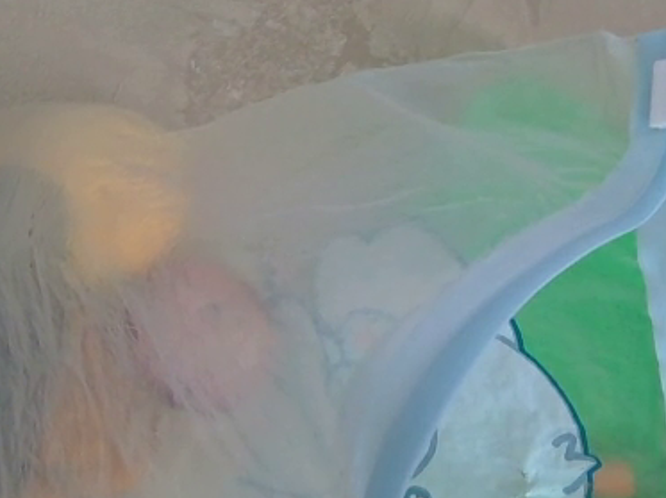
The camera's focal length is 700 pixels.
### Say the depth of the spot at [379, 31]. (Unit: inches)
17.9 in

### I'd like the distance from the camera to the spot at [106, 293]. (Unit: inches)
12.6 in

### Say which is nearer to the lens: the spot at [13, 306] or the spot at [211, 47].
the spot at [13, 306]

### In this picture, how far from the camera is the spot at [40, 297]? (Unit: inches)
12.1 in

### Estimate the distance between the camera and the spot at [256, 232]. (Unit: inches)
14.8 in

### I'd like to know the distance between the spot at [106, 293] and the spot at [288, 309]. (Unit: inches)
3.7 in

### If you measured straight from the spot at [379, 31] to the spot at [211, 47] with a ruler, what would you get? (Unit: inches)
4.8 in

